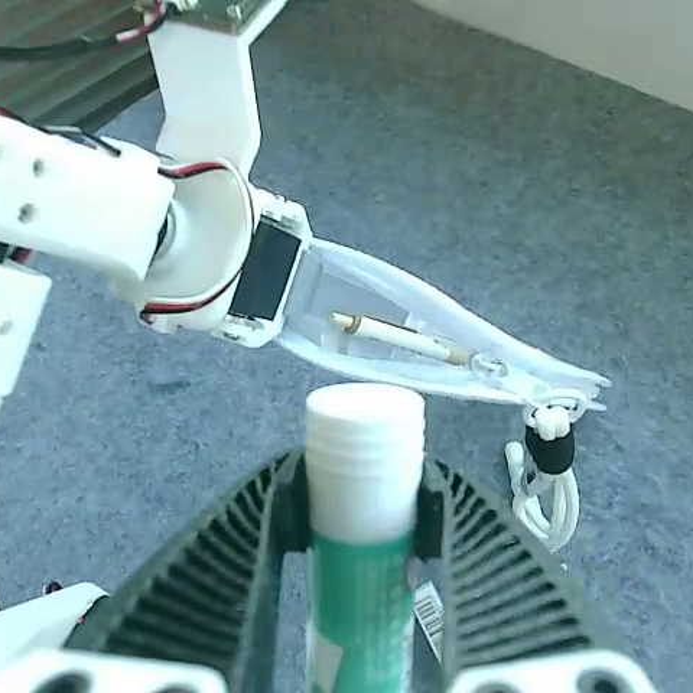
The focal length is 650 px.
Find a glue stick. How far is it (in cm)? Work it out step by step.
Position in the image: (364, 443)
Edges: (312, 538), (412, 538)
Apparent size = 412 - 312 = 100 px
Actual size ≈ 1.8 cm
Distance = focal length * actual size / apparent size = 650 * 1.8 / 100 = 11.7 cm
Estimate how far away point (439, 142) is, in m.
0.562
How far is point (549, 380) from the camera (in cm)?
23.2
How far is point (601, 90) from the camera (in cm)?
56.6
